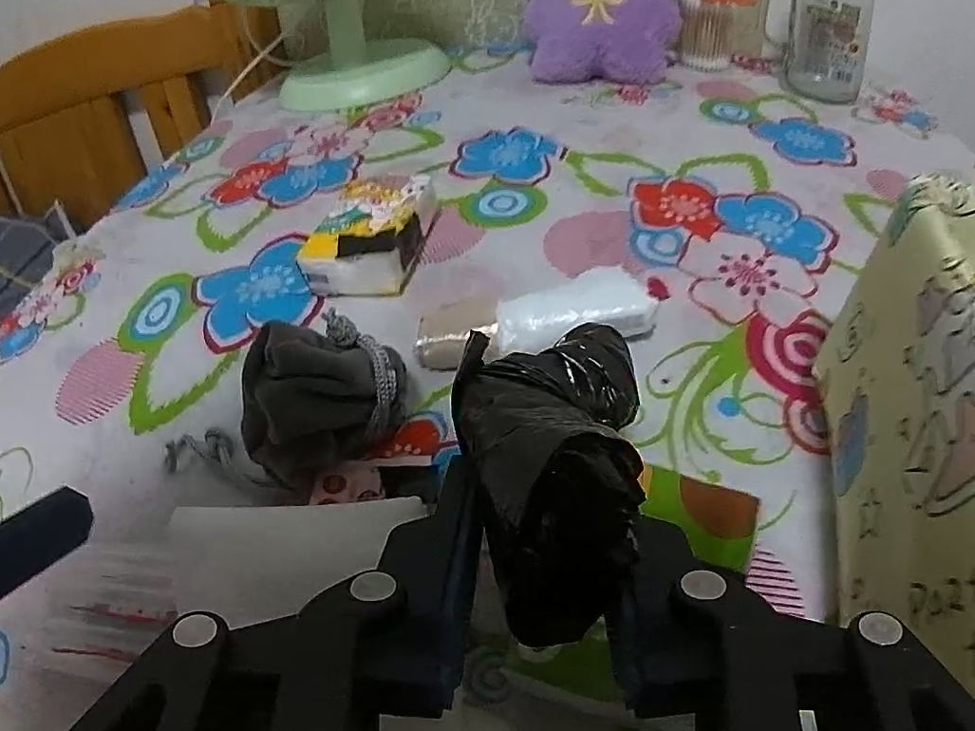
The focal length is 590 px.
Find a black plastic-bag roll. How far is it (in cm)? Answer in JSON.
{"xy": [535, 420], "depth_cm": 10.6}
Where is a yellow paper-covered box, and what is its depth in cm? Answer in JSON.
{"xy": [967, 270], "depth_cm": 10.7}
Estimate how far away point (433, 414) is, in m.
0.214
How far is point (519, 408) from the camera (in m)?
0.113
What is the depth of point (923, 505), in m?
0.102
